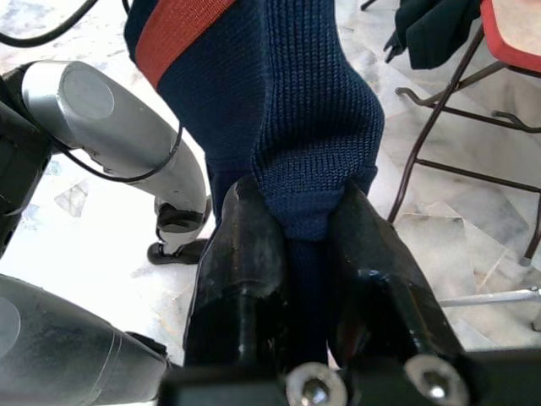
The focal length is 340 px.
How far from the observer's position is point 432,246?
103.1 cm

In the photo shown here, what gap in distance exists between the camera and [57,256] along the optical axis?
0.894 m

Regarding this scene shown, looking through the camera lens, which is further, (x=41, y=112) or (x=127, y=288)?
(x=127, y=288)

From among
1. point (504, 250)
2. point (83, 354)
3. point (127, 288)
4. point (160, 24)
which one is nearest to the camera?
point (160, 24)

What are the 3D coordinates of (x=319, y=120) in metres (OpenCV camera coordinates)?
(0.010, -0.015, 0.068)

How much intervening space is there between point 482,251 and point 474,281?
0.104 metres

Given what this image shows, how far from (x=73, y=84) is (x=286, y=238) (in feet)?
1.088

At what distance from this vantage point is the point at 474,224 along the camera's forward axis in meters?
1.080

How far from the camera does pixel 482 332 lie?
0.944 m

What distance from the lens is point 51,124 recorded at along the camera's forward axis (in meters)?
0.315

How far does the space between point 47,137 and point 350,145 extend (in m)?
0.337

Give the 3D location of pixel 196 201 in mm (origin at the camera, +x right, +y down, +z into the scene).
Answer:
(-122, 6, 550)

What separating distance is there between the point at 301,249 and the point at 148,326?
0.905 metres

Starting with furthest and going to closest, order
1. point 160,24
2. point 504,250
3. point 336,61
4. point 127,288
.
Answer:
point 504,250, point 127,288, point 160,24, point 336,61

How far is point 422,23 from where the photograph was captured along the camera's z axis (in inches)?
19.80

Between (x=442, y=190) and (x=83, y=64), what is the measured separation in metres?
1.094

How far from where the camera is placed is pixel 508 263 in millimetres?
1040

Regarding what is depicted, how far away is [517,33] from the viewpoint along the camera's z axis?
39.3 centimetres

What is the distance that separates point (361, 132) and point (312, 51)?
0.019 m

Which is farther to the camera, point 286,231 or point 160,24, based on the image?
point 160,24

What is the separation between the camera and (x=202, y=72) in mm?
108

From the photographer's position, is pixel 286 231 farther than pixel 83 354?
No

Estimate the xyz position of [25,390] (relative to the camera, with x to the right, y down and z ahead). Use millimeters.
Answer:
(-197, 154, 271)
